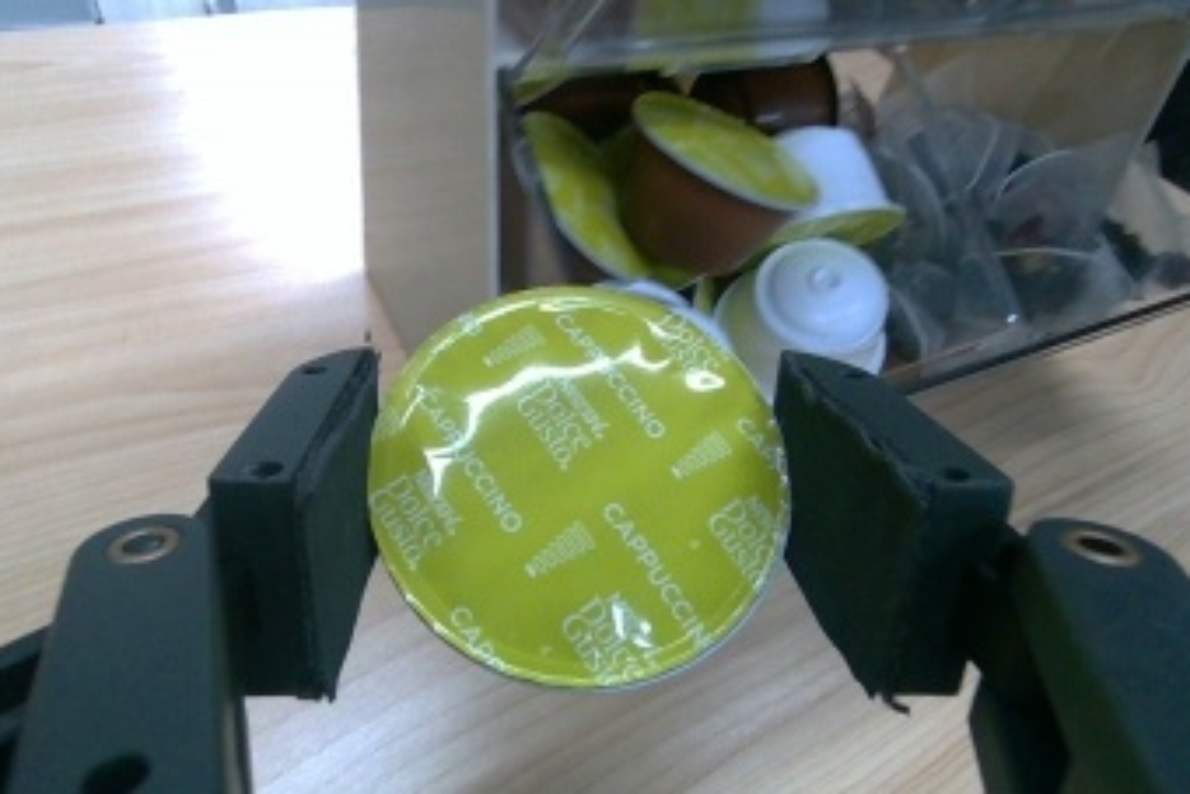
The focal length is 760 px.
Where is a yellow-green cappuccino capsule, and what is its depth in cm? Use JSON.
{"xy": [575, 480], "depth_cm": 8.6}
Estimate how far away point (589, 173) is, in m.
0.206
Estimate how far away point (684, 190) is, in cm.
18.1
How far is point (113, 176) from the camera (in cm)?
31.5
